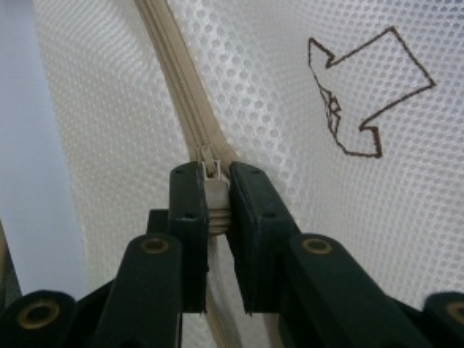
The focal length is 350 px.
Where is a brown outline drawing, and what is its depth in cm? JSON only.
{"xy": [333, 62], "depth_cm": 17.2}
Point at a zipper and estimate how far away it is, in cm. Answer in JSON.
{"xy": [209, 149], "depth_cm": 10.1}
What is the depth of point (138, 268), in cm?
6.4
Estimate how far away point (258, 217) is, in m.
0.075
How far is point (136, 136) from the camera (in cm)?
12.4
